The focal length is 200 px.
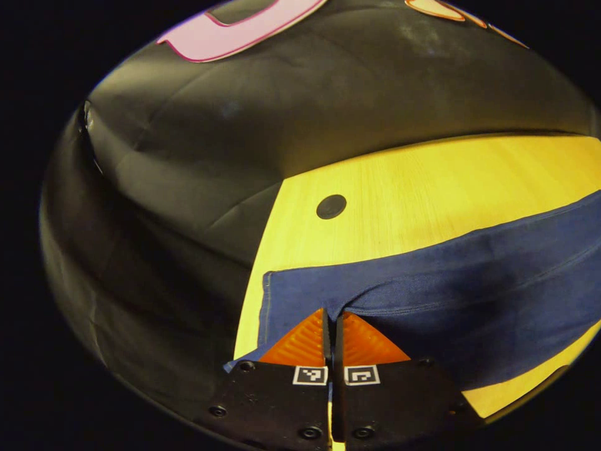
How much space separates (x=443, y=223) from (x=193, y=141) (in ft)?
1.562

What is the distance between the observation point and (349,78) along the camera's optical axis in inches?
8.57

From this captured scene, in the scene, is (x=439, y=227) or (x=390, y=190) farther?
(x=390, y=190)

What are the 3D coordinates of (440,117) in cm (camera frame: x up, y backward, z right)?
(20.8, -22.3, 21.9)

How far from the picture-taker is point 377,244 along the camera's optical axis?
213mm

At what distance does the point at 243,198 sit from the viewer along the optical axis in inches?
18.42

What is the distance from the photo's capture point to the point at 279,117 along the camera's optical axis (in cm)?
29.7

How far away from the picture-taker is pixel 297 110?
0.282 metres

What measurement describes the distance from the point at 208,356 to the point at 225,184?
582mm

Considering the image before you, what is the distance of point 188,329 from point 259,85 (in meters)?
0.719

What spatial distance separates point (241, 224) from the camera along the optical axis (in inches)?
20.73

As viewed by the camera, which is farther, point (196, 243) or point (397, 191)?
point (196, 243)

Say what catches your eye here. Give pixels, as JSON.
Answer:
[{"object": "yellow wooden table", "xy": [434, 194]}]

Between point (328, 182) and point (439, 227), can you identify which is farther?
point (328, 182)

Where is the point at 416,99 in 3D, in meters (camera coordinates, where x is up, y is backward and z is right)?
(0.228, -0.215, 0.167)

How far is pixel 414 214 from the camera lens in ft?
0.691

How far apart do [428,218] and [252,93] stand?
34.5 centimetres

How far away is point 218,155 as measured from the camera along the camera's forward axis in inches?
14.87
